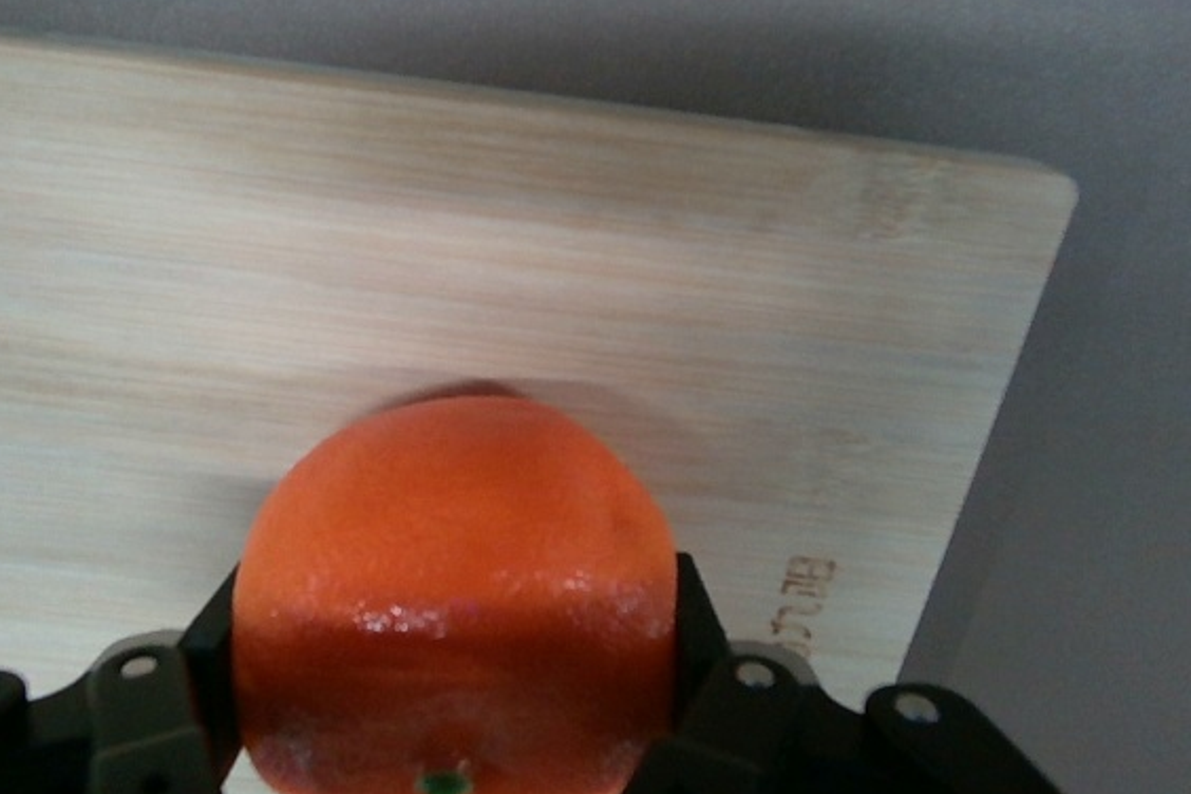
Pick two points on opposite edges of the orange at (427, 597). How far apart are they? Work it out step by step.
True span ≈ 6.7 cm
Endpoints: (235, 597), (674, 597)
Span in the image = 674 - 235 = 439 px
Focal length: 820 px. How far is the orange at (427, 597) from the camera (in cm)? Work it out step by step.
Depth = focal length × true span / span in the image = 820 × 6.7 / 439 = 12.5 cm
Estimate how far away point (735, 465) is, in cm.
16.3
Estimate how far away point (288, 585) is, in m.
0.118
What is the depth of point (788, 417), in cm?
15.9
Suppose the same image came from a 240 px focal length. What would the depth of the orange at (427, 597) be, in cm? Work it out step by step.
Depth = focal length × true span / span in the image = 240 × 6.7 / 439 = 3.7 cm
